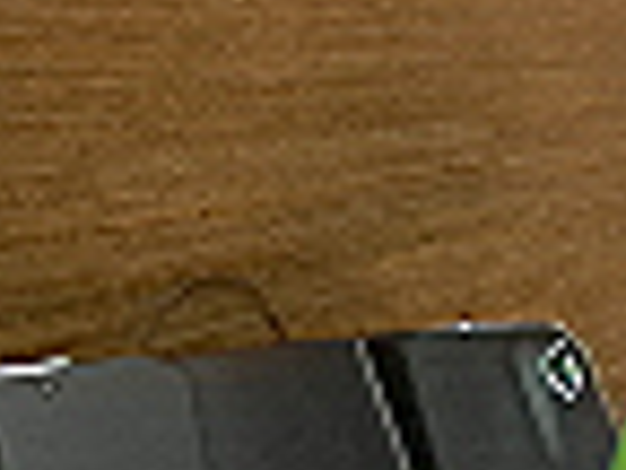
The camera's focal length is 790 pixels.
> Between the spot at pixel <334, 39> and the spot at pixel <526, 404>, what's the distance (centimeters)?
About 51.3 cm, straight-line.
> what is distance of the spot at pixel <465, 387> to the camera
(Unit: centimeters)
It's about 71.2 cm away.
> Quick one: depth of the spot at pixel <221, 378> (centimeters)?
Roughly 69.5 cm from the viewpoint.
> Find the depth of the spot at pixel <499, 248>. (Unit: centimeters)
About 95.4 cm from the camera.
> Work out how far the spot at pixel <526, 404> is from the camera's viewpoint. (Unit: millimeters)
About 732 mm.
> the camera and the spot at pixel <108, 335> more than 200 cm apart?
Nope.
